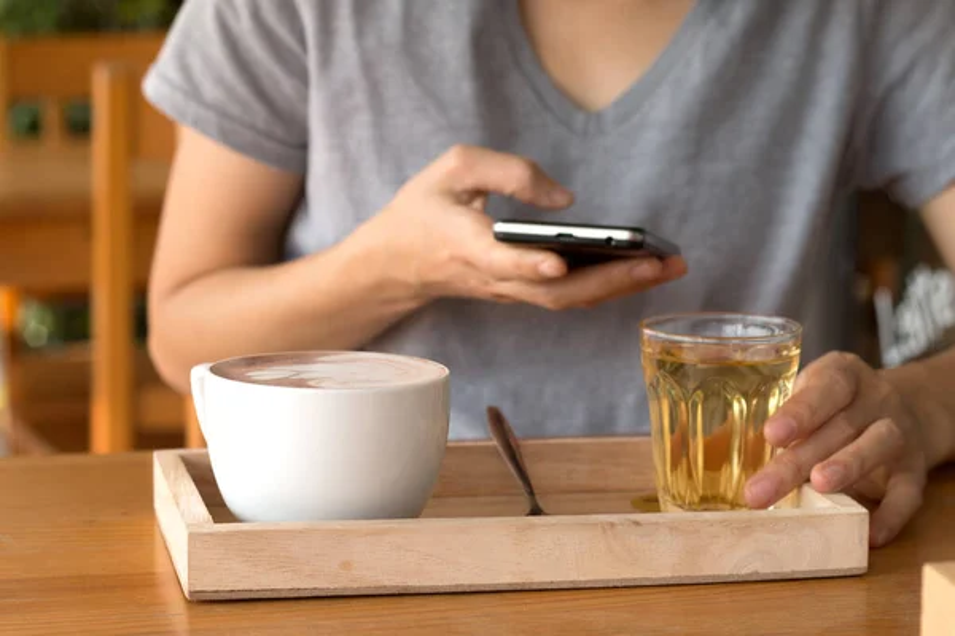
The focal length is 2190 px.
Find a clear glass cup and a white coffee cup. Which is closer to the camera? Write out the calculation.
Clear glass cup: at (715, 401), depth ≈ 101.0 cm
White coffee cup: at (325, 434), depth ≈ 90.8 cm
Compare the depths: 90.8 < 101.0
Closer: white coffee cup
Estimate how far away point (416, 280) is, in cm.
123.5
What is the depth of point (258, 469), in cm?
91.9
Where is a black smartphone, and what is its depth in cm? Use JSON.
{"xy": [584, 240], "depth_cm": 107.6}
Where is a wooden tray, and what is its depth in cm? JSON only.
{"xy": [498, 533], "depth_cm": 91.4}
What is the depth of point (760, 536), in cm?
93.6
